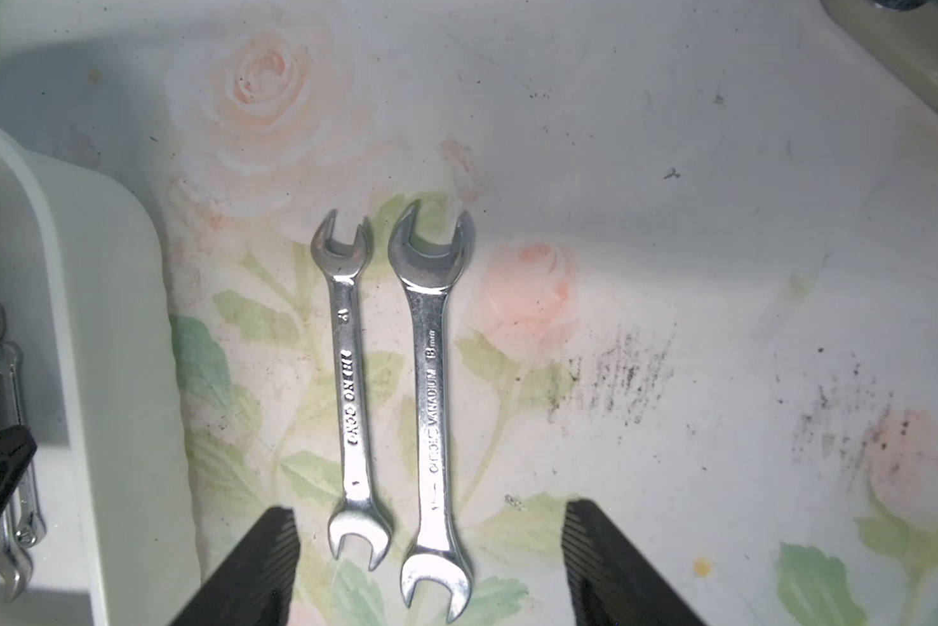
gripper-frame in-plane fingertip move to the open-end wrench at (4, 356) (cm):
left by 21.8, down by 4.8
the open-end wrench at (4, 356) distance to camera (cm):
22.4
